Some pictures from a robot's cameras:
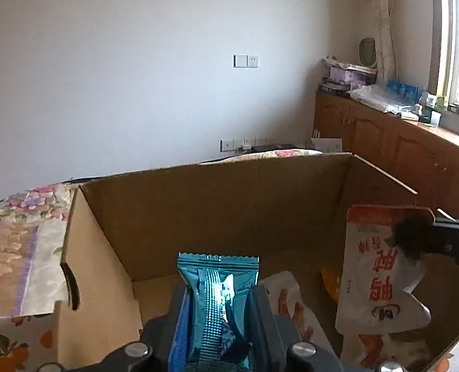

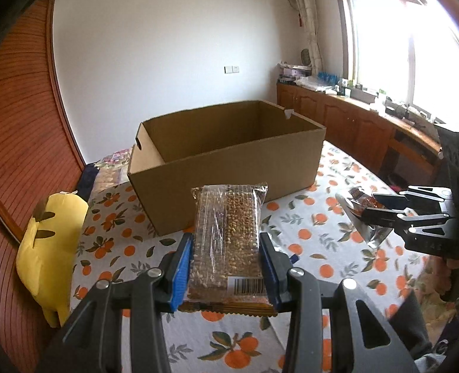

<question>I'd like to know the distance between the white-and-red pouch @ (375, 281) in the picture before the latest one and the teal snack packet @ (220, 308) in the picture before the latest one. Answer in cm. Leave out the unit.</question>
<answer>11.3</answer>
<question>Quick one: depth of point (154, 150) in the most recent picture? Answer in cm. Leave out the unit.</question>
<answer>38.0</answer>
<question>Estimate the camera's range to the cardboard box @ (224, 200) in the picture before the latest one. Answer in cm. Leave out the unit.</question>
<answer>29.1</answer>
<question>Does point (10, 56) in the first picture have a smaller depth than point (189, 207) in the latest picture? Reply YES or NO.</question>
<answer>NO</answer>
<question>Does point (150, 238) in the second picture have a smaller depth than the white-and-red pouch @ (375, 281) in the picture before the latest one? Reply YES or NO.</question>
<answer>NO</answer>
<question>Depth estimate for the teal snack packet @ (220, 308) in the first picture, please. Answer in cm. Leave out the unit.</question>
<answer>11.3</answer>
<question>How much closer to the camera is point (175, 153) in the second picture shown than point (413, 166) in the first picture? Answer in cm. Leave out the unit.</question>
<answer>93.1</answer>
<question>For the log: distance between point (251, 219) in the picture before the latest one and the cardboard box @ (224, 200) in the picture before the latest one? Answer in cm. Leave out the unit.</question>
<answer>4.3</answer>
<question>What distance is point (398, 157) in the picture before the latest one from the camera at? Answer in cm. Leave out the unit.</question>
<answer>147.5</answer>
